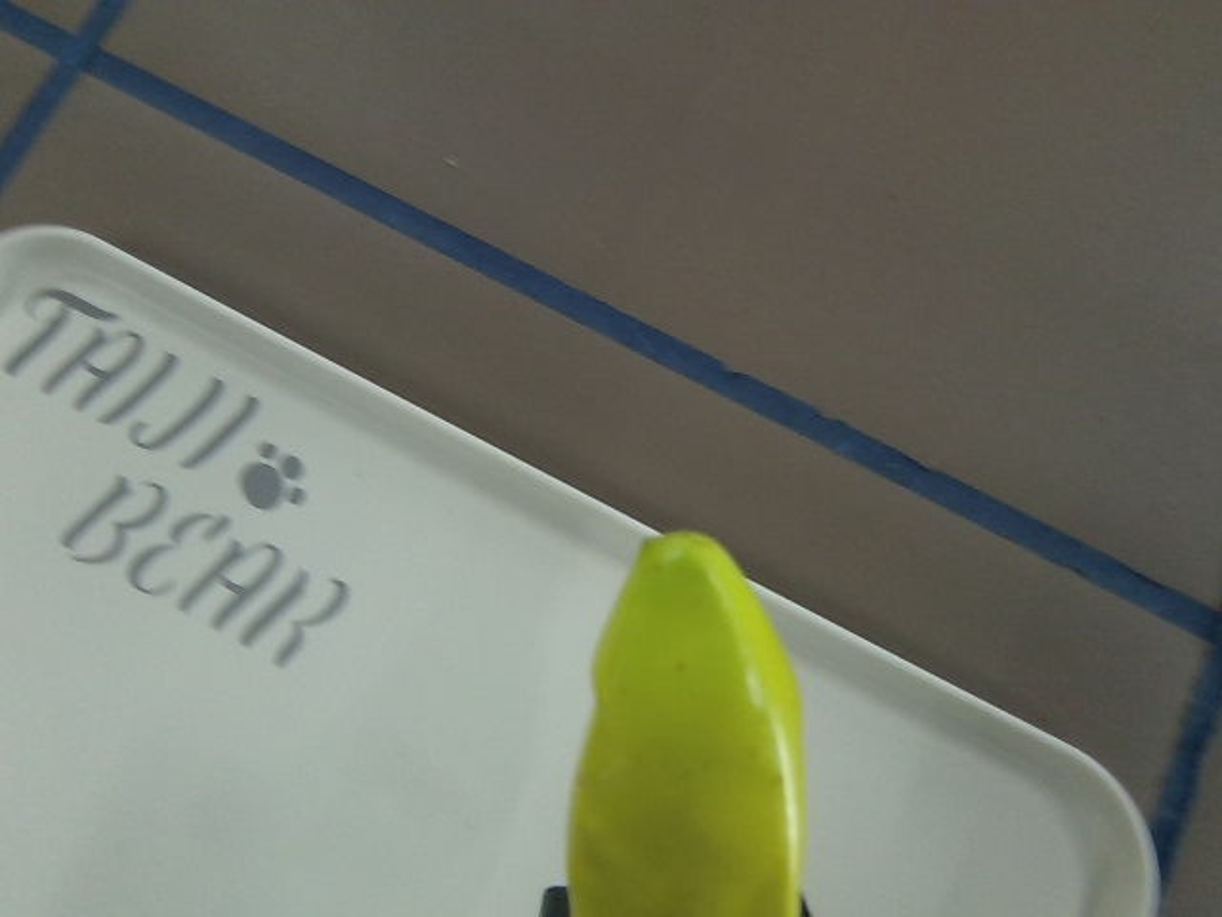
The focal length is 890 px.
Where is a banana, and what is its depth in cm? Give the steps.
Location: (690, 793)
Edge pixels: (590, 724), (799, 724)
Size in the image = 799 − 590 = 209 px
Physical size ≈ 3.3 cm
Distance from the camera = focal length × physical size / size in the image = 890 × 3.3 / 209 = 14.1 cm
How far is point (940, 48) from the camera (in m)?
0.300
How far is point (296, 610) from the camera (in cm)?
26.0
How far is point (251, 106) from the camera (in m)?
0.292
